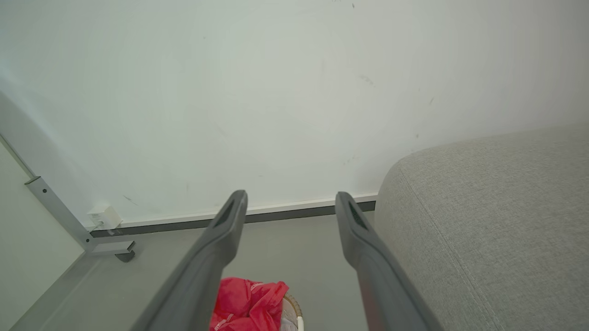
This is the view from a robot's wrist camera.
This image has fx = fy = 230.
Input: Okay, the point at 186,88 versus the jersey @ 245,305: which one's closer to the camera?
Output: The jersey @ 245,305
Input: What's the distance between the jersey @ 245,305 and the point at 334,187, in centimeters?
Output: 44.5 cm
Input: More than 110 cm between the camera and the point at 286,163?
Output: No
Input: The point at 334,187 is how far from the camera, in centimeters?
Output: 74.3 cm
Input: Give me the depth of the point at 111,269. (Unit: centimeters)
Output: 80.7 cm
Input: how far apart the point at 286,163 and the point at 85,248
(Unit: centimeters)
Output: 79.2 cm
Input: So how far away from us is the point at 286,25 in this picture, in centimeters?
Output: 51.3 cm
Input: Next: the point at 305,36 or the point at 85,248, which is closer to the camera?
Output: The point at 305,36
